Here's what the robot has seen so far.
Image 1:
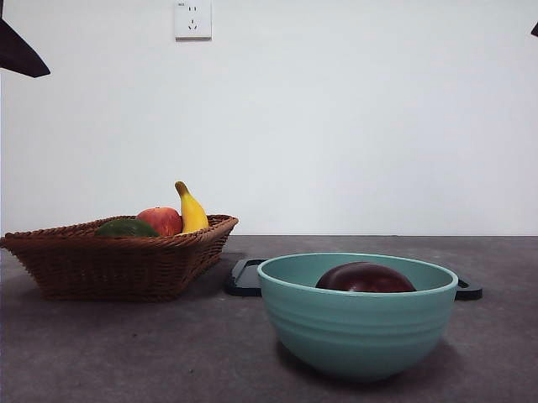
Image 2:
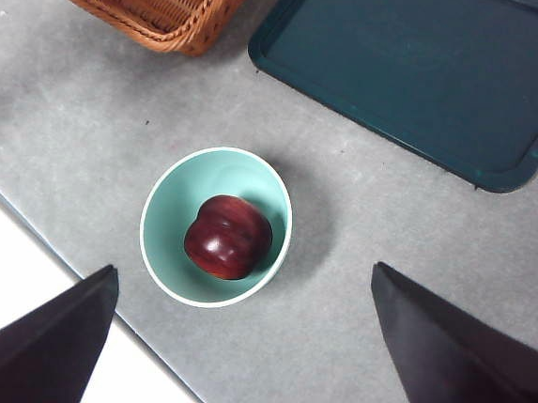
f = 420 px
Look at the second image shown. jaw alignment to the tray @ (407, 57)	right: 5.5 inches / up: 1.4 inches
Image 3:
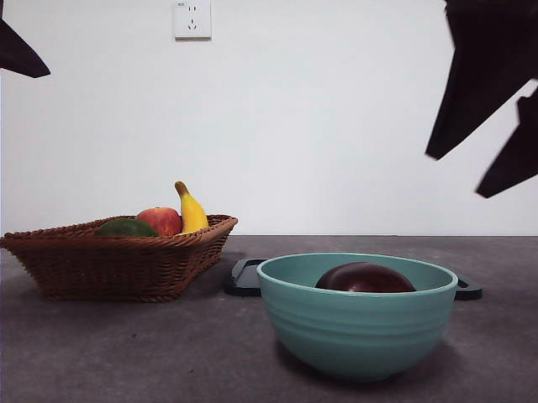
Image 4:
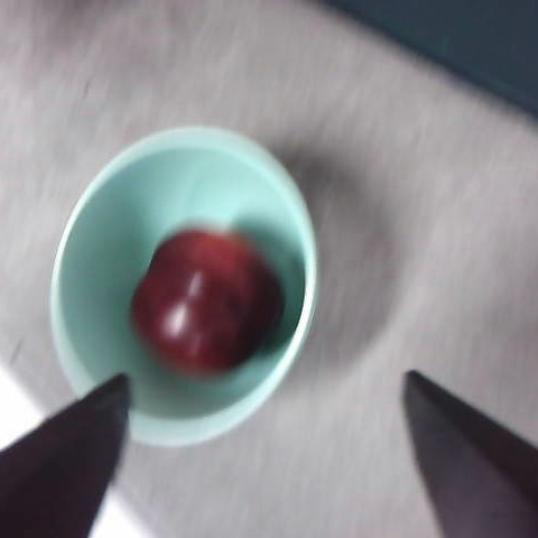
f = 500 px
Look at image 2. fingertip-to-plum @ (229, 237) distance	7.1 inches
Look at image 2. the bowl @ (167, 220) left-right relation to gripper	left
